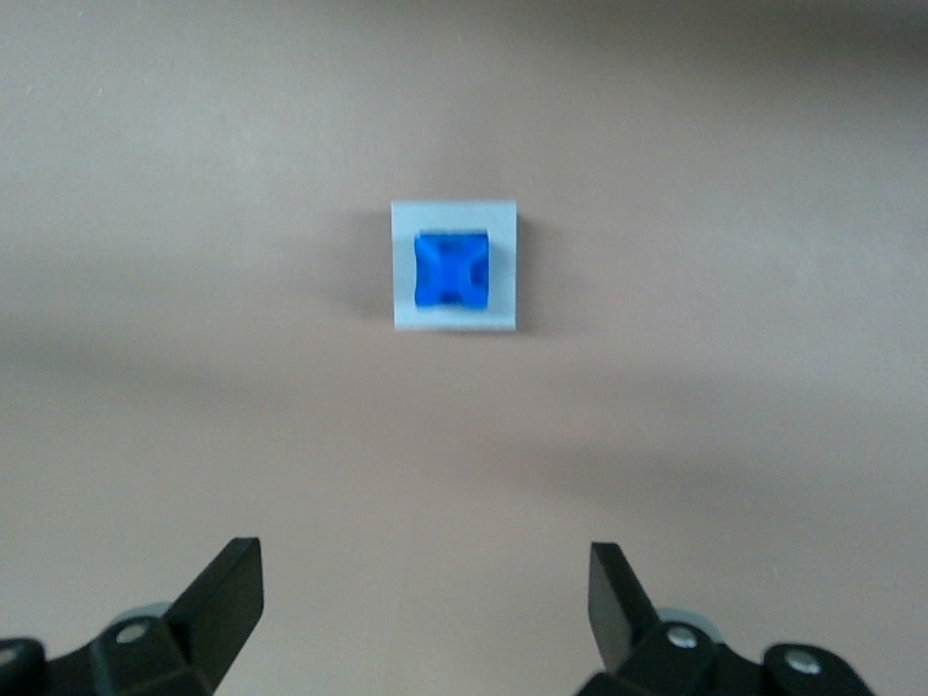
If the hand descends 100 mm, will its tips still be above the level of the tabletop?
Yes.
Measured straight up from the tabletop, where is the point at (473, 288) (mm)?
87
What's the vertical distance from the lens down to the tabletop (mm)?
496
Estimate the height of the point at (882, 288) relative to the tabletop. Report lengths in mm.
0
